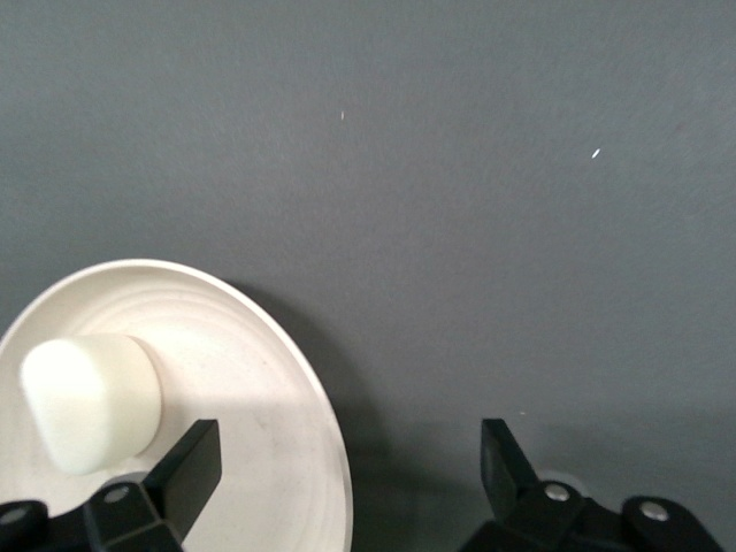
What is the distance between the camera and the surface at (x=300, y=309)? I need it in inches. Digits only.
8.0
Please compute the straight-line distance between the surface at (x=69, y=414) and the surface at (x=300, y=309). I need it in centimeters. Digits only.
10.3
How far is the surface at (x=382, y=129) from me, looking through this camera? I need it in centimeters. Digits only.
19.5
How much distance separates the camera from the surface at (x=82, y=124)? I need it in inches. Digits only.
9.1
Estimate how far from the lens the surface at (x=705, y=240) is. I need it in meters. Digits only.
0.166
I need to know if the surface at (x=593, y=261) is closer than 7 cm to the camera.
No.
